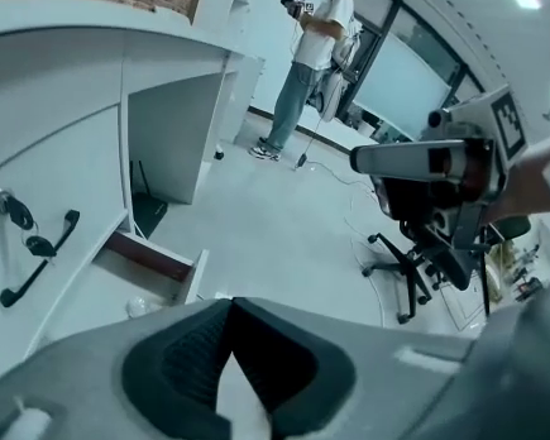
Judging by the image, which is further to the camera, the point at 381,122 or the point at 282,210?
the point at 381,122

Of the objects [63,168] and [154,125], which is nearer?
[63,168]

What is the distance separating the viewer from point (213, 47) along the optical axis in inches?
13.73

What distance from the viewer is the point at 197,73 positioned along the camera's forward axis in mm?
348

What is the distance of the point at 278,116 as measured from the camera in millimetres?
1459

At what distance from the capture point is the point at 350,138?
3087mm

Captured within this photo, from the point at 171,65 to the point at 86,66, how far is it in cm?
19.4

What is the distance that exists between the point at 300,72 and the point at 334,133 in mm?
1972

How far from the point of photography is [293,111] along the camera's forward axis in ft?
4.650

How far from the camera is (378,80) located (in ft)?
8.483

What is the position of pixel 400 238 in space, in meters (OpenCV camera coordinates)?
(1.243, 0.187, 1.814)

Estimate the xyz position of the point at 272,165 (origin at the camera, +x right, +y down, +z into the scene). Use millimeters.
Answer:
(-13, -477, 1635)

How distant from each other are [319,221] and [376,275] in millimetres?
526

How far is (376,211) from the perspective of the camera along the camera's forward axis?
1.965 m

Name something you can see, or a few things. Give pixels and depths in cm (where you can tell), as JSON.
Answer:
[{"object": "black handle", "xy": [23, 290]}, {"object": "person", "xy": [315, 53], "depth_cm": 109.4}, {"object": "key", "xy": [13, 210]}]

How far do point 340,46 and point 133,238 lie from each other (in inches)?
66.72

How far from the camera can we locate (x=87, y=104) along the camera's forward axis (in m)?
0.099

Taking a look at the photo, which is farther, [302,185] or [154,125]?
[302,185]
